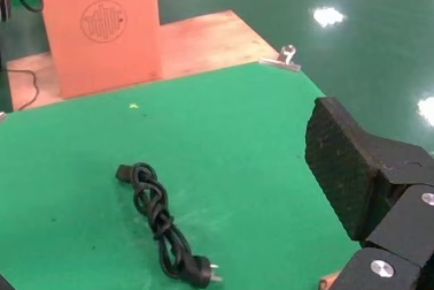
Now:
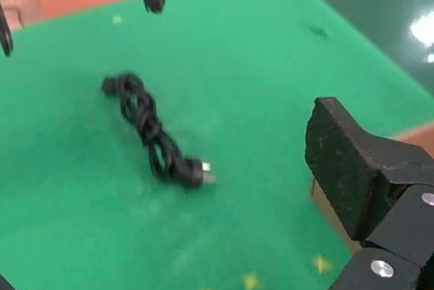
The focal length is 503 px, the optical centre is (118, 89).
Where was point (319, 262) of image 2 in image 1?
out of view
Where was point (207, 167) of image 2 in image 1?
[214, 267]
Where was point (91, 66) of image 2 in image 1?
[106, 151]
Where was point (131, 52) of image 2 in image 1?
[146, 140]
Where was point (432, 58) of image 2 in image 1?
out of view
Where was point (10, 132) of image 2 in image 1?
[26, 214]
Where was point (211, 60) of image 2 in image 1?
[222, 154]
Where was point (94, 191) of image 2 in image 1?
[104, 282]
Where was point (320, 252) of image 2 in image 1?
out of view
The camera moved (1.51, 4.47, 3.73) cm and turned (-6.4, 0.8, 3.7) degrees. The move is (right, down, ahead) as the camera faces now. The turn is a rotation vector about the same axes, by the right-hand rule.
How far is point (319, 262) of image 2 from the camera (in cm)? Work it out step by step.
Same point in image 1: out of view, so can't triangulate
Depth by eye ≈ 47.1 cm
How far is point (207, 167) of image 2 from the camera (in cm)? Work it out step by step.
Same point in image 1: (214, 267)
Lens distortion: small
Corrected for the turn = (214, 267) rotated by (6.4, -0.8, -3.7) degrees = (213, 200)
Disparity in y = 200 − 167 = 33 px
Pixels from centre = 200 − 89 = 111 px
Depth = (focal length × move down − pixels from centre × move ahead) ÷ disparity = (503 × 4.47 − 111 × 3.73) ÷ 33 = (2248.41 − 414.03) ÷ 33 = 1834.38 ÷ 33 = 55.6 cm
